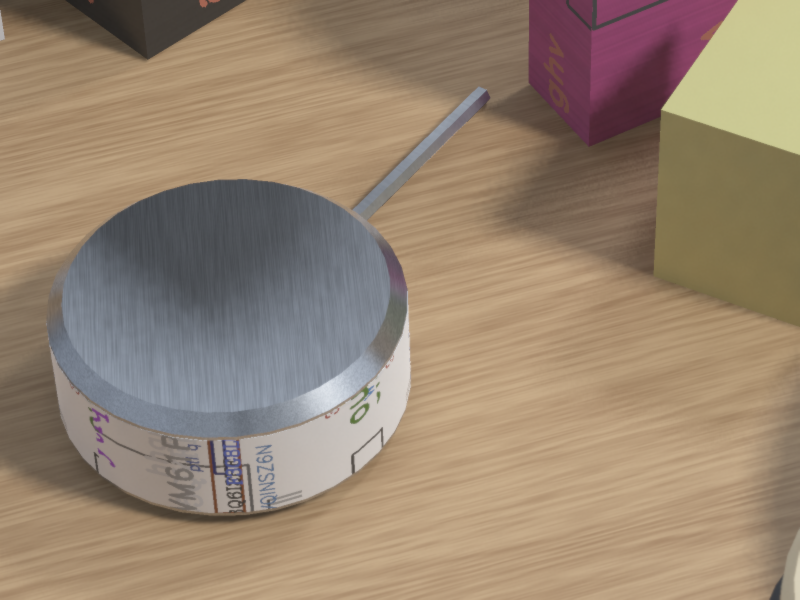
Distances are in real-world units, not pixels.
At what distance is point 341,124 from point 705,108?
0.121 m

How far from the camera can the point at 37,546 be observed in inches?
27.31

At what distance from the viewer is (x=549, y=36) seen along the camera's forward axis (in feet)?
2.555

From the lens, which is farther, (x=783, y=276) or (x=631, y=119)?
(x=631, y=119)

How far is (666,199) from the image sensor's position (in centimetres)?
73.0

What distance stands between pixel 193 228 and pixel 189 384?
5.1cm

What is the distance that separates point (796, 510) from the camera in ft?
2.280

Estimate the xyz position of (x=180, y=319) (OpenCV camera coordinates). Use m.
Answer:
(-0.051, 0.005, 0.695)

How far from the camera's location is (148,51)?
31.93 inches

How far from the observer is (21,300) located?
29.54 inches

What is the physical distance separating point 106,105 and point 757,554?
0.226m

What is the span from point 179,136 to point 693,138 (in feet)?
0.496

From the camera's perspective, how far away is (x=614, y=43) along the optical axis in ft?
2.502

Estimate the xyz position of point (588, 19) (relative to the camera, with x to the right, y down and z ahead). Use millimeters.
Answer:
(47, -71, 754)

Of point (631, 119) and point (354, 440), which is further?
point (631, 119)

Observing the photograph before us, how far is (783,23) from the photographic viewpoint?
0.732 m

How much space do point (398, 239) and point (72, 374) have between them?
0.362ft

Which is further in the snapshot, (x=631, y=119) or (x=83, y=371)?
(x=631, y=119)

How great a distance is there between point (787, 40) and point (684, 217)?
1.95 inches

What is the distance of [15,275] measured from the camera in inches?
29.79

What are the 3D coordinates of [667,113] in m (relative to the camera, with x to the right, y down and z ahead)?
(0.063, -0.044, 0.710)
